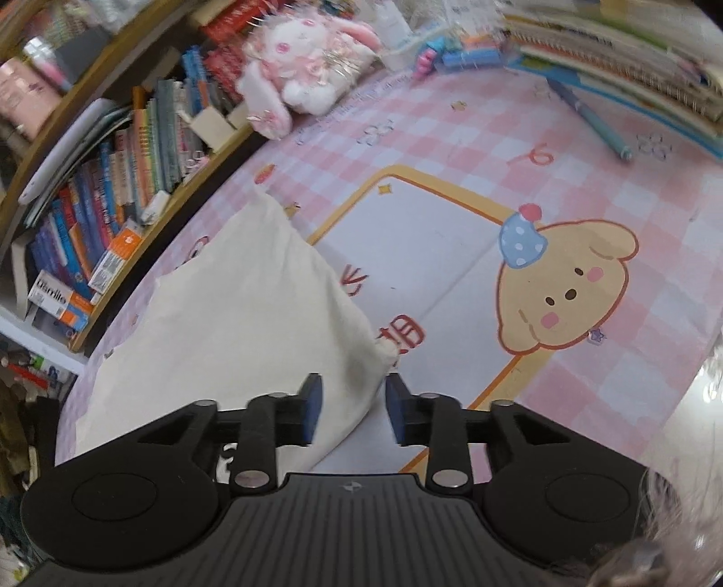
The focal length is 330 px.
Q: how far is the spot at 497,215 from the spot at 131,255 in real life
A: 23.7 in
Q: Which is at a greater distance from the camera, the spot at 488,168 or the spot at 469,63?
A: the spot at 469,63
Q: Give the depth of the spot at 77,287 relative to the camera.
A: 21.3 in
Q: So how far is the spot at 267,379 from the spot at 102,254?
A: 21.9 in
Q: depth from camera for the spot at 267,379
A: 9.4 in
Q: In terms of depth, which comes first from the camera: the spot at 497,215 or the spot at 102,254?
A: the spot at 497,215
